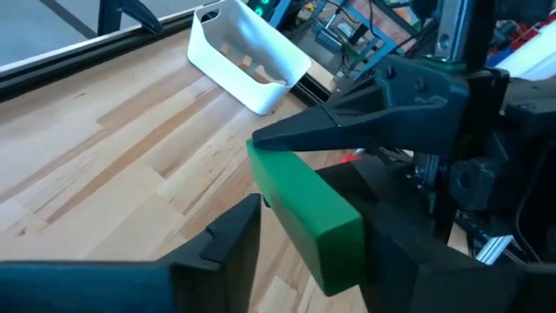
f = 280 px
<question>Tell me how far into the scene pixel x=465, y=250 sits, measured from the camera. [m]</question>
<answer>0.585 m.</answer>
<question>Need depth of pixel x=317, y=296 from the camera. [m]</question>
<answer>0.362 m.</answer>
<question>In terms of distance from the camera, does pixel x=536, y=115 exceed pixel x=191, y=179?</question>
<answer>No.</answer>
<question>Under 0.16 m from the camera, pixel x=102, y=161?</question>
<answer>No.</answer>
